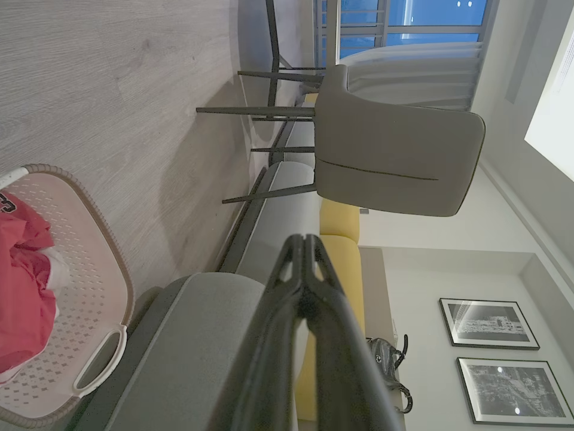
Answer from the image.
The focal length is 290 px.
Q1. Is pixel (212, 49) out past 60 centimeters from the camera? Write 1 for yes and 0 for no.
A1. 1

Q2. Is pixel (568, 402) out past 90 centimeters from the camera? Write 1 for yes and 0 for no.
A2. 1

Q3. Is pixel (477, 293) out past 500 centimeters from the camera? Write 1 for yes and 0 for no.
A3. 0

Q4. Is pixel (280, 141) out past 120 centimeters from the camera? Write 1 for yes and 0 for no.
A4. 1

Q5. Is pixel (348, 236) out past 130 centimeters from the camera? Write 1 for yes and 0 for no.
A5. 1

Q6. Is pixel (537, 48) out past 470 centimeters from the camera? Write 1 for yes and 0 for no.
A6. 0

